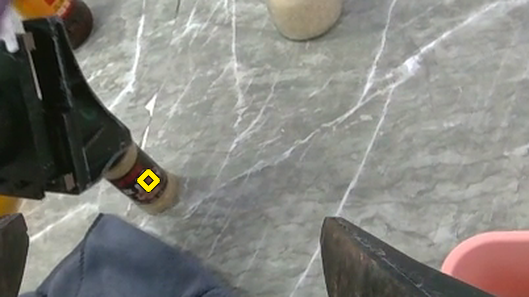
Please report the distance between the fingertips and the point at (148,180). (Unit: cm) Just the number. 25.9
